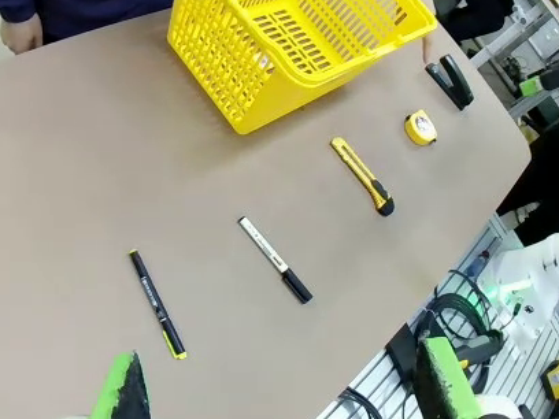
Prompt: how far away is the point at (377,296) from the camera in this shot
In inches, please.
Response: 27.4 in

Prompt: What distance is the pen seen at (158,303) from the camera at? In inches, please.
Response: 21.0 in

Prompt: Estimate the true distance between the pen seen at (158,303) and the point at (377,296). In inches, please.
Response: 12.5 in

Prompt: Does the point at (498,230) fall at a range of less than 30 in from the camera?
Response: no

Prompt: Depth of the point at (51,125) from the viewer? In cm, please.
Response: 55.6 cm

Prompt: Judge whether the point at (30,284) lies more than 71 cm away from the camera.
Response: no

